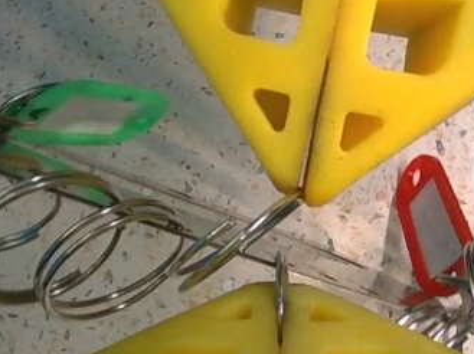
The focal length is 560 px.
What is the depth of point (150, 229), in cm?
18.4
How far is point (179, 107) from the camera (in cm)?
20.0
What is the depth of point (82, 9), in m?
0.215
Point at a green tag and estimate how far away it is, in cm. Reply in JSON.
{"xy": [121, 120], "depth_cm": 19.3}
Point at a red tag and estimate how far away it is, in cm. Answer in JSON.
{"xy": [435, 226], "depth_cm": 17.6}
